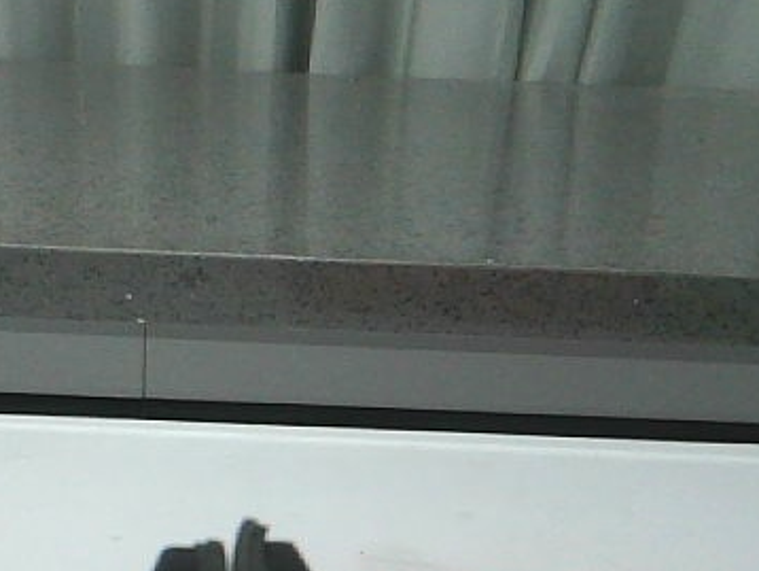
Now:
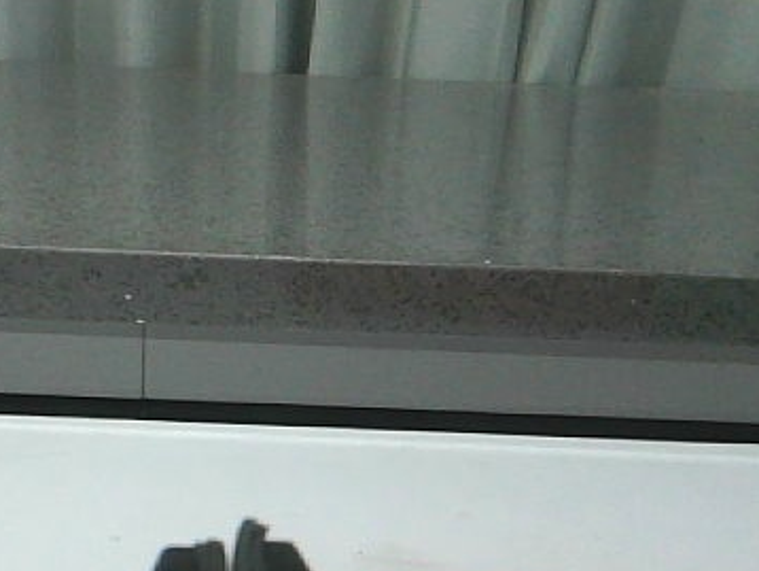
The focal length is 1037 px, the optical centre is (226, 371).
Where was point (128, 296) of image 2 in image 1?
[129, 295]
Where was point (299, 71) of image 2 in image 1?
[300, 70]
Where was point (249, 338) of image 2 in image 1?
[250, 337]
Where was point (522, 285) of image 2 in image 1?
[524, 284]
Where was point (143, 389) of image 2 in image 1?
[144, 388]
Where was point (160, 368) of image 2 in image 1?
[161, 367]
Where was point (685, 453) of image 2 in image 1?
[688, 453]
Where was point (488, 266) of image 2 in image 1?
[490, 265]
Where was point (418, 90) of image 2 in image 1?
[419, 88]
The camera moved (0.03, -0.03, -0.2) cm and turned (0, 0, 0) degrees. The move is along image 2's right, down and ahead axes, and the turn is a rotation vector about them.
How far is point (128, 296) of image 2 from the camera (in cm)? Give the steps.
Same point in image 1: (129, 295)
Lens distortion: small
With the camera's turn undone = (129, 295) rotated by (0, 0, 0) degrees = (129, 295)
Disparity in x = 129 - 128 = 1 px, too small to triangulate
Depth by eye ≈ 54.2 cm
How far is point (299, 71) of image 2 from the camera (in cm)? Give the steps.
Same point in image 1: (300, 70)
Lens distortion: small
With the camera's turn undone = (300, 70) rotated by (0, 0, 0) degrees = (300, 70)
Disparity in x = 300 - 299 = 1 px, too small to triangulate
Depth by eye ≈ 108.0 cm
